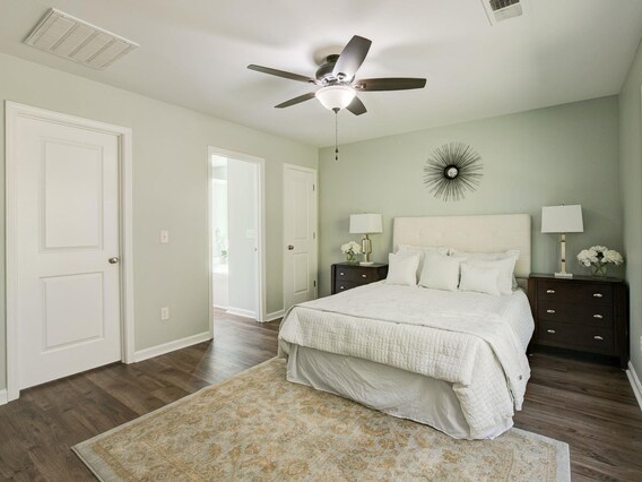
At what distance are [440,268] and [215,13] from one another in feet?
9.53

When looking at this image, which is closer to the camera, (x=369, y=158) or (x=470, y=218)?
(x=470, y=218)

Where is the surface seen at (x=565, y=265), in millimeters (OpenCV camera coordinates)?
(2555, 254, 3613)

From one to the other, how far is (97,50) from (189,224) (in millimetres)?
1735

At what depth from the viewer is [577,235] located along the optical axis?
3554mm

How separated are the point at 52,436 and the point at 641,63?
14.7 feet

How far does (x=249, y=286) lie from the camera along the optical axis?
16.3 ft

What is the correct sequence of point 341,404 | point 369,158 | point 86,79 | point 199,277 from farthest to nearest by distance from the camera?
point 369,158, point 199,277, point 86,79, point 341,404

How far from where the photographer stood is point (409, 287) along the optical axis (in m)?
3.69

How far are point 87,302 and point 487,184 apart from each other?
14.0 ft

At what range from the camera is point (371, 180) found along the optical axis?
5018mm

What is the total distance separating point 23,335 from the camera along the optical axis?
9.03 feet

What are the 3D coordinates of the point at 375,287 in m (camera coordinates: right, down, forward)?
(0.58, 0.49, 3.70)

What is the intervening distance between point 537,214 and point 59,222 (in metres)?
4.56

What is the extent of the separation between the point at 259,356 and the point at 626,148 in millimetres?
3763

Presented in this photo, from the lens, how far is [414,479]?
1.70 m

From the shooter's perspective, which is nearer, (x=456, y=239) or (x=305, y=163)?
(x=456, y=239)

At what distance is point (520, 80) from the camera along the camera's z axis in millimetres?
3027

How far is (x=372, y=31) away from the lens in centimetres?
228

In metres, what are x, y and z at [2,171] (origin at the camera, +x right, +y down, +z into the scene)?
(-2.30, -0.50, 2.62)

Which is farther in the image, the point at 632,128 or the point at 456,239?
the point at 456,239

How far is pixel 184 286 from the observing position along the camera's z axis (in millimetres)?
3774

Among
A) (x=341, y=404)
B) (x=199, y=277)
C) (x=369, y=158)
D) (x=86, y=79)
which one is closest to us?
(x=341, y=404)
